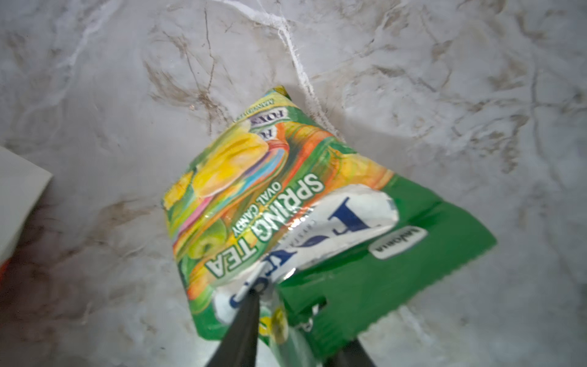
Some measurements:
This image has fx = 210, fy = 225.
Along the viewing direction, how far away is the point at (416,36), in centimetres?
17.3 centimetres.

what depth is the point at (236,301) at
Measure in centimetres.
8.5 centimetres.

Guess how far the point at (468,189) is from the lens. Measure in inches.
5.6 inches.

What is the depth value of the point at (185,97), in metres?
0.197 metres.

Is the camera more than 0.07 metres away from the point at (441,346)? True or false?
True.

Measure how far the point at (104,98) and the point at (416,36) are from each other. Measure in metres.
0.303 metres.

